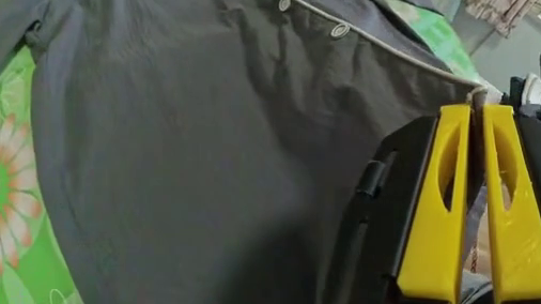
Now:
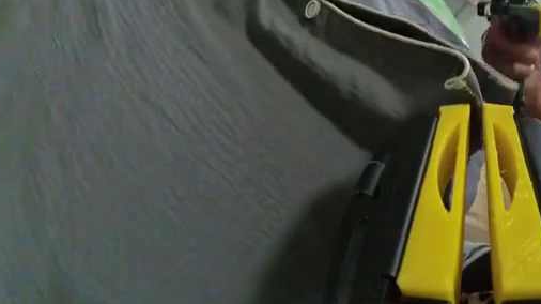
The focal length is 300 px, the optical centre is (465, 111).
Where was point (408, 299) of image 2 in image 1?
on the gripper
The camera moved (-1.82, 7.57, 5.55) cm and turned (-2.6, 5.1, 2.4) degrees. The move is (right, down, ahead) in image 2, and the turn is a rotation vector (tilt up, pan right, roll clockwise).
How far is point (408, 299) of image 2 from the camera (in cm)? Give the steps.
In image 1: it moves with the camera, so can't triangulate
Depth ≈ 6.1 cm
